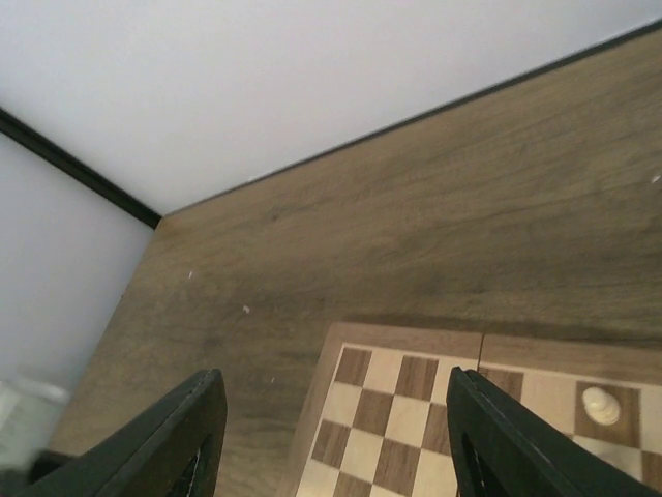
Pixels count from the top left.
The z-distance from the camera to the spot at <363, 203> is 48.4 cm.
Between the spot at <69, 381> and the spot at <226, 366>, the lens is nearest to the spot at <226, 366>.
The segment joining the spot at <226, 366> and the spot at <412, 344> has a length of 25.5 cm.
The spot at <420, 291> lies at roughly 36.8 cm from the camera.
The spot at <412, 344> sits 31.5 cm from the camera.
Comparing the spot at <90, 329> and the spot at <373, 71>, the more distant object is the spot at <90, 329>.
The straight-line distance between the spot at <420, 291> and the spot at <69, 381> is 69.6 cm.
